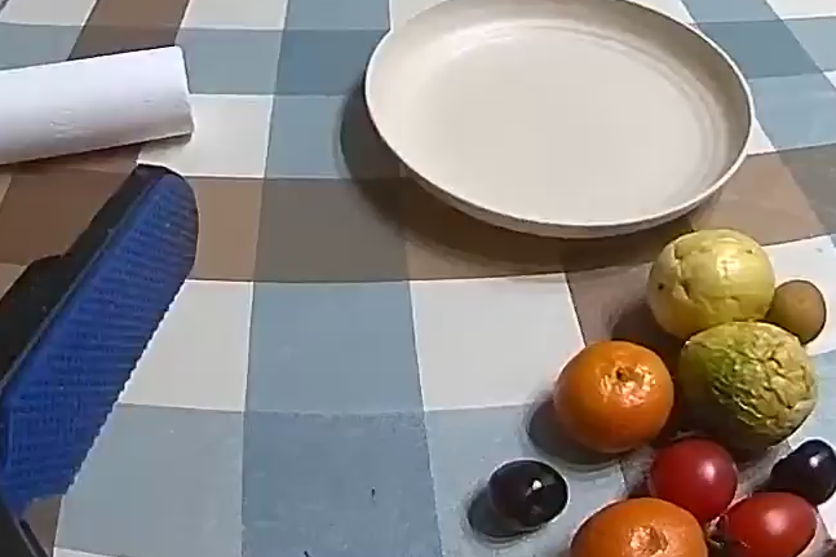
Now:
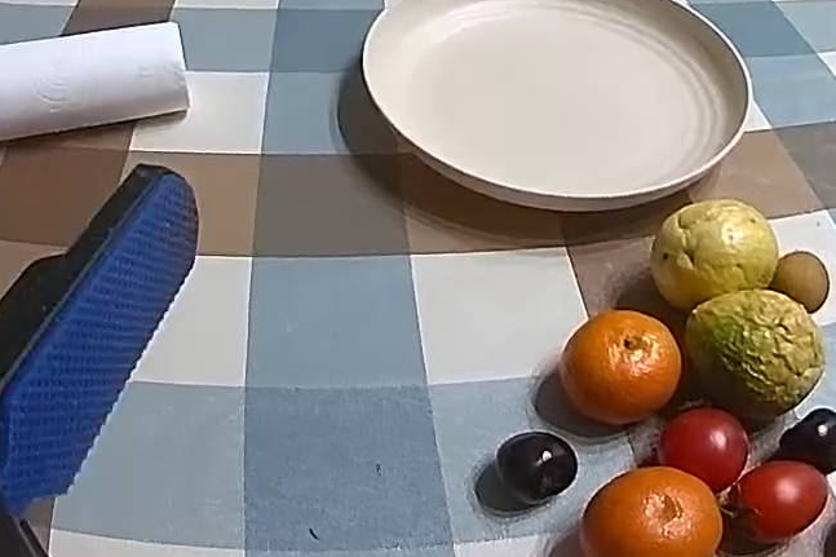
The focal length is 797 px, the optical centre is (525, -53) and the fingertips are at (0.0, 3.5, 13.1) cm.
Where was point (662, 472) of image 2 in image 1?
[649, 505]
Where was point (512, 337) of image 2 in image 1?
[507, 367]
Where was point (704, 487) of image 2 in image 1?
[691, 519]
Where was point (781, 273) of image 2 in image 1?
[777, 303]
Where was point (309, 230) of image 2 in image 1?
[310, 256]
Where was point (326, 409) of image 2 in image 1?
[324, 434]
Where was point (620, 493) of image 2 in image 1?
[607, 524]
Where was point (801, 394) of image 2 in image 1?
[793, 426]
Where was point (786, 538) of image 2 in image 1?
out of view
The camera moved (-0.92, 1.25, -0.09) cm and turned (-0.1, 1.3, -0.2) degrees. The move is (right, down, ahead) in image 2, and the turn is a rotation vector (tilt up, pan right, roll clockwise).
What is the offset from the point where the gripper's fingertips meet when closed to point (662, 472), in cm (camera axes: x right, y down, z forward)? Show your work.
Match in image 1: (649, 505)
Lens distortion: noticeable, but triangulation still works here
Corrected for the turn = (649, 505) rotated by (0.1, -1.3, 0.2) degrees = (628, 502)
Parallax in x = 628 - 662 = -34 px
Pixels from centre = 628 - 525 = 103 px
Depth = (focal length * move right - pixels from centre * move ahead) / parallax = (797 * (-0.92) - 103 * (-0.09)) / (-34) = (-733.24 - (-9.27)) / (-34) = -723.97 / (-34) = 21.3 cm
Right of the camera: about 4.4 cm
Down from the camera: about 17.0 cm
From the fingertips = (right, down, depth) - fingertips = (4.4, 17.0, 21.3) - (0.0, 3.5, 13.1) = (4.4, 13.5, 8.2) cm
Between the fingers? no
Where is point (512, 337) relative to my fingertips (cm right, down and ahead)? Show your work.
Match in image 1: (507, 367)
Lens distortion: too large to triangulate
Depth: about 30.4 cm
Right of the camera: about -0.6 cm
Down from the camera: about 16.3 cm
From the fingertips = (right, down, depth) - fingertips = (-0.6, 16.3, 30.4) - (0.0, 3.5, 13.1) = (-0.6, 12.8, 17.3) cm
Between the fingers? no
